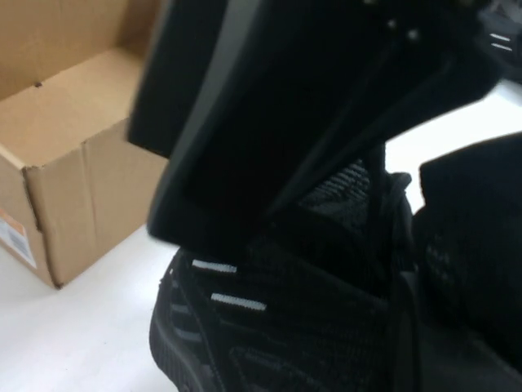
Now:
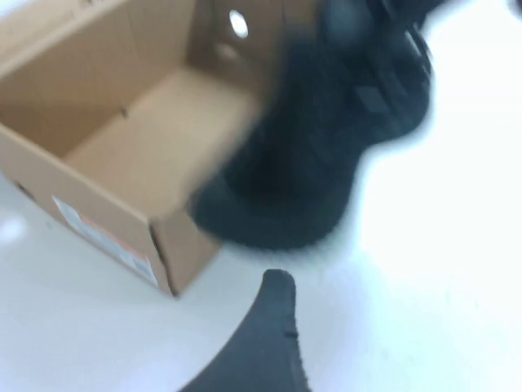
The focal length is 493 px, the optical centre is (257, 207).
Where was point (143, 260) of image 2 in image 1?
[19, 229]
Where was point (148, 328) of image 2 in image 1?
[15, 318]
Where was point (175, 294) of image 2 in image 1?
[57, 285]
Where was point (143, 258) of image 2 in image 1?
[18, 226]
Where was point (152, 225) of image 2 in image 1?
[25, 168]
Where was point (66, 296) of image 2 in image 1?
out of view
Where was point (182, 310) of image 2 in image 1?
[62, 301]
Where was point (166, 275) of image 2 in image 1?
[45, 251]
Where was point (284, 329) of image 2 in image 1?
on the gripper
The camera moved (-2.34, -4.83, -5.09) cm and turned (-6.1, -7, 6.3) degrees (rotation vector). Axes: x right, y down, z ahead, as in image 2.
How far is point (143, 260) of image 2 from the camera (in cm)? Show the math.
Match in image 1: (19, 229)
Lens distortion: small
Corrected for the turn = (19, 229) rotated by (6.1, 7, -6.3) degrees = (91, 198)
Shift in y = 198 - 260 = -62 px
Pixels from centre = 198 - 207 = -9 px
Depth = (focal length * move down - pixels from centre * move ahead) / shift = (493 * (-4.83) - (-9) * (-5.09)) / (-62) = (-2381.19 - 45.81) / (-62) = -2427 / (-62) = 39.1 cm
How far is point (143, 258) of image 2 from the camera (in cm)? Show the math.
Match in image 1: (18, 226)
Lens distortion: small
Corrected for the turn = (18, 226) rotated by (6.1, 7, -6.3) degrees = (89, 195)
Shift in y = 195 - 258 = -63 px
Pixels from centre = 195 - 207 = -12 px
Depth = (focal length * move down - pixels from centre * move ahead) / shift = (493 * (-4.83) - (-12) * (-5.09)) / (-63) = (-2381.19 - 61.08) / (-63) = -2442.27 / (-63) = 38.8 cm
